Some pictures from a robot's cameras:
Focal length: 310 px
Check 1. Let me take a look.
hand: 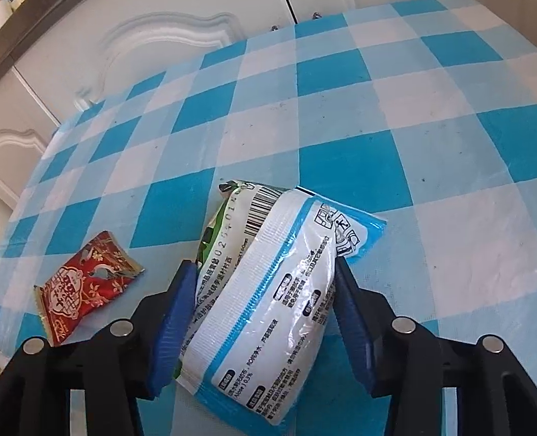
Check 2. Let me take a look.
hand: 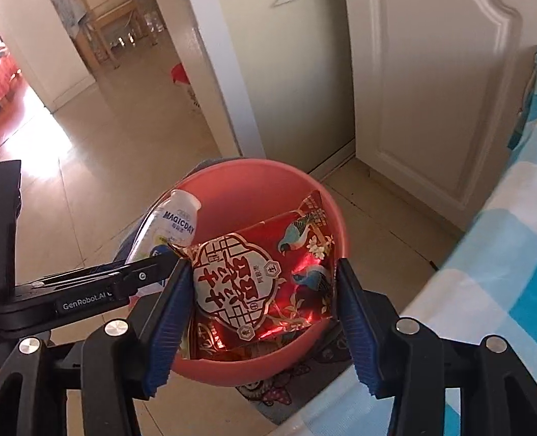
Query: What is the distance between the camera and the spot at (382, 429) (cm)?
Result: 11.4 cm, roughly.
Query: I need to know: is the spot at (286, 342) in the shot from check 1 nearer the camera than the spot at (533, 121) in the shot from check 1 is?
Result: yep
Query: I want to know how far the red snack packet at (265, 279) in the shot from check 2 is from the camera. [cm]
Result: I'd estimate 10.6 cm.
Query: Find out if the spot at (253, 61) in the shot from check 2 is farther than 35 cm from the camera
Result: yep
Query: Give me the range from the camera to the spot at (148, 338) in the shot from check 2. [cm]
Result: Maybe 7.5 cm.
